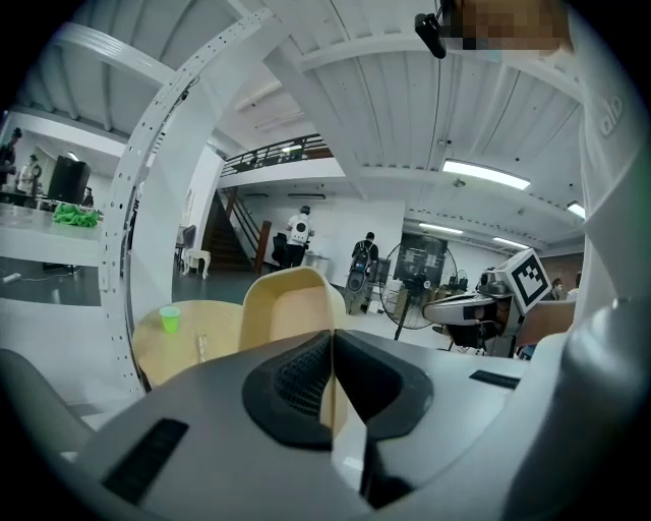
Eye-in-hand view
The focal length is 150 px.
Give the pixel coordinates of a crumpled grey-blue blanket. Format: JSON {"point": null}
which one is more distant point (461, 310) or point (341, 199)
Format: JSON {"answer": "point (341, 199)"}
